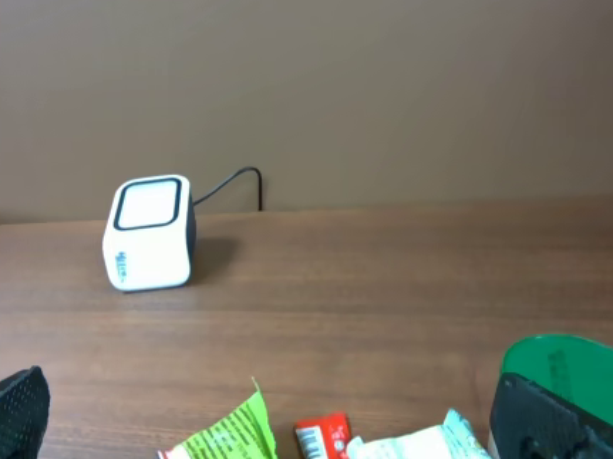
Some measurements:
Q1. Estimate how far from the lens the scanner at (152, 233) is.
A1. 0.471 m

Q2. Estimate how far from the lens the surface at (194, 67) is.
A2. 0.565 m

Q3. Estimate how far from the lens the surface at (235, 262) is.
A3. 0.525 m

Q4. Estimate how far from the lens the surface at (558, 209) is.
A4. 0.574 m

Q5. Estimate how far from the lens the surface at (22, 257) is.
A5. 0.580 m

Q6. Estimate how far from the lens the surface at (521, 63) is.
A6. 0.539 m

